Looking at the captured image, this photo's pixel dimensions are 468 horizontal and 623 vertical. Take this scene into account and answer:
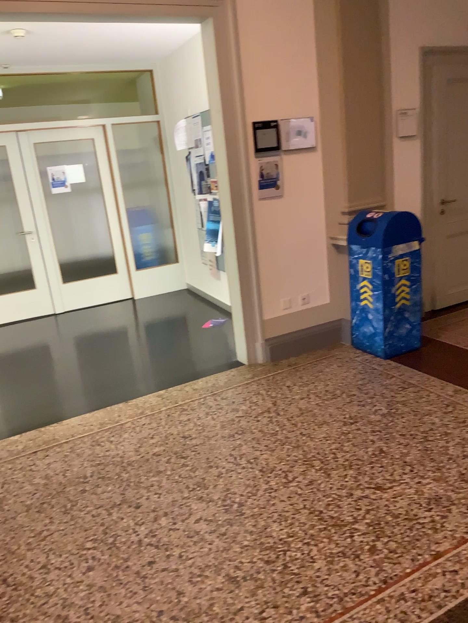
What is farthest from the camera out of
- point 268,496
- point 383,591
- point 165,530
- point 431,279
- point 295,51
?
point 431,279

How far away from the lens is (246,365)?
402cm

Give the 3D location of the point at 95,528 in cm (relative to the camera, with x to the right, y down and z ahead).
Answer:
(-63, 102, 237)

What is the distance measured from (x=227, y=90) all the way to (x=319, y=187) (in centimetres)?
104

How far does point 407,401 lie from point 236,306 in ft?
4.62

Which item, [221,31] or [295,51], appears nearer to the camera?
[221,31]

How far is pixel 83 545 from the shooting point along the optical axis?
226 centimetres

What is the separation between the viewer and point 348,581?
6.33 ft

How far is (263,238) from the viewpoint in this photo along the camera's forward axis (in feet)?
12.8

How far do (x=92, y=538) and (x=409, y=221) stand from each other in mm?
2891

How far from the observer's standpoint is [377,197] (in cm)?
436

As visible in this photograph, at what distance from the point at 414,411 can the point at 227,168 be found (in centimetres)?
203

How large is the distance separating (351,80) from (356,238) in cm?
122

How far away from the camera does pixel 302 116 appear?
12.7 ft

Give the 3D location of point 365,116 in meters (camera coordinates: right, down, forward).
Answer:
(1.04, -1.48, 4.08)

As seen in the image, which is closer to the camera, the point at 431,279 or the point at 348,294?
the point at 348,294

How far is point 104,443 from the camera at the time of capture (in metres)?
3.10

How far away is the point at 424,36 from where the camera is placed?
13.9 ft

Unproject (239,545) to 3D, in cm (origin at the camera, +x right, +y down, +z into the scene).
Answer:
(2, 101, 217)

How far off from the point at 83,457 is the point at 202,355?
160cm

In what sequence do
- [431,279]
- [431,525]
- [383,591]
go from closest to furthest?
[383,591]
[431,525]
[431,279]

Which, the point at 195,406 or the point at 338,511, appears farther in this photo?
the point at 195,406

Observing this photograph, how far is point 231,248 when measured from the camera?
12.5 feet
